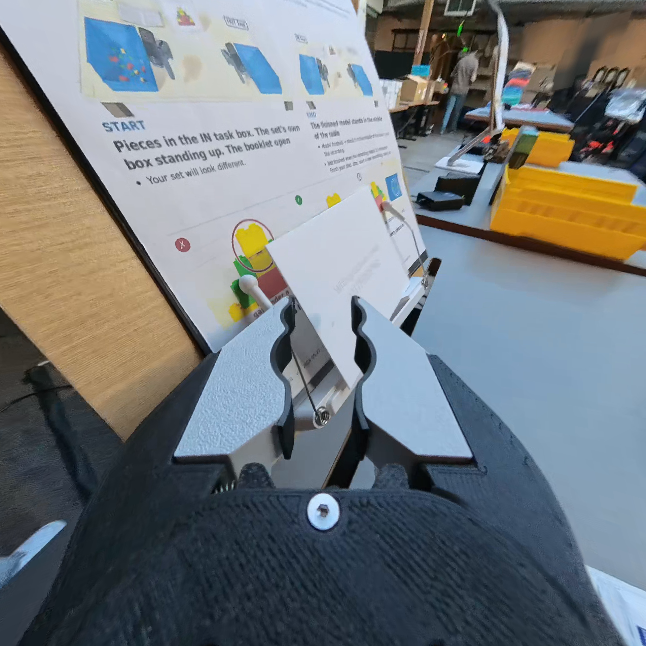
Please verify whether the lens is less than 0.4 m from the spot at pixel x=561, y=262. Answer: no
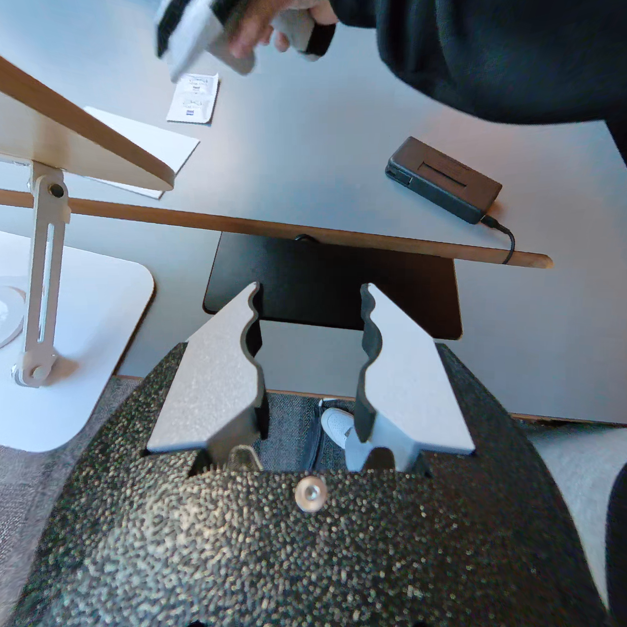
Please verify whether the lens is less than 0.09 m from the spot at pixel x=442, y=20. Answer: no
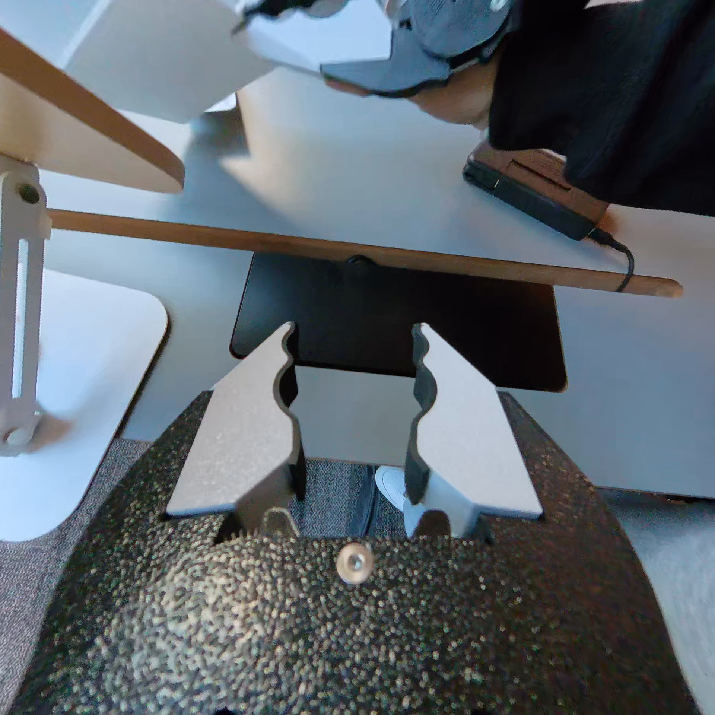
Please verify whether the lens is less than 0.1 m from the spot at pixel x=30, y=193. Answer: no
